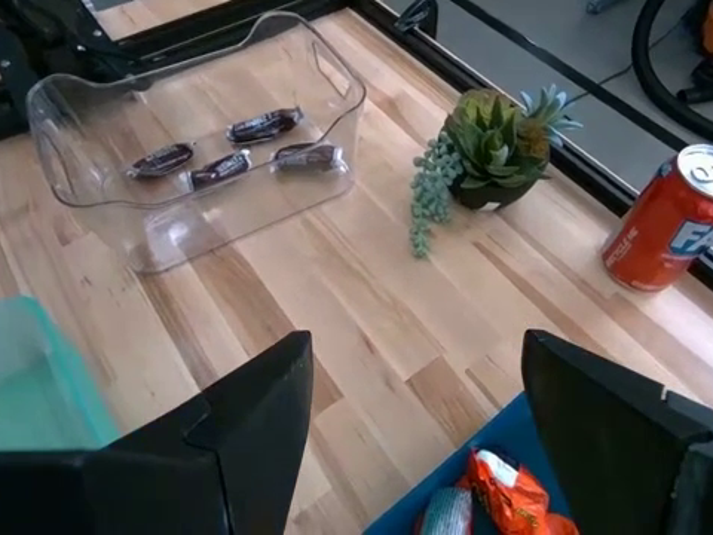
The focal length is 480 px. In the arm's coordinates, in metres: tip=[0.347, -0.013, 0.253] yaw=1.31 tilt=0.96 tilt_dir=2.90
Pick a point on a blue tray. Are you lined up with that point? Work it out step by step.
Blue tray: at (510, 445)
Where the gripper would land if lowered straight down: (405, 497)
Gap right in the image ≈ 0.080 m
Gap up in the image ≈ 0.046 m
Image right, in the arm's axes = (cos(yaw), sin(yaw)) = (cos(1.31), sin(1.31)) = (0.258, 0.966)
Image up, in the arm's axes = (-sin(yaw), cos(yaw)) = (-0.966, 0.258)
Move = gap right * image right + gap up * image up = 0.080 * (0.258, 0.966) + 0.046 * (-0.966, 0.258) = (-0.024, 0.089) m
Target = tip + move = (0.347, -0.013) + (-0.024, 0.089) = (0.323, 0.076) m
Distance to move = sqrt((-0.024)^2 + 0.089^2) = 0.092 m
Lined up (within 0.02 m)? 0.092 >= 0.02, so no
